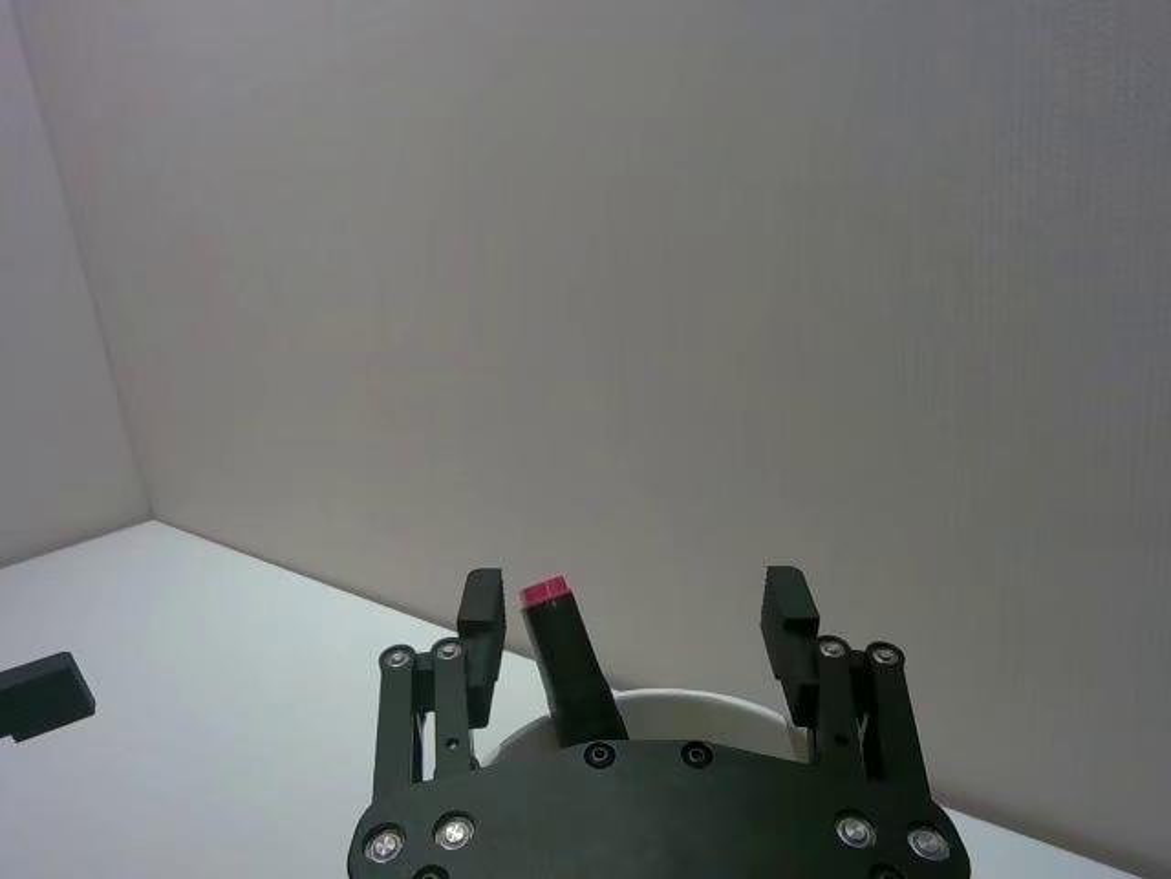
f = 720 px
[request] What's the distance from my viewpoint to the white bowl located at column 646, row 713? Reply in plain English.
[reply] By my estimate, the white bowl located at column 646, row 713 is 0.184m from the camera.
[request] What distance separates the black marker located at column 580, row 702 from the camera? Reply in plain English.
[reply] The distance between the camera and the black marker located at column 580, row 702 comes out to 0.176m.
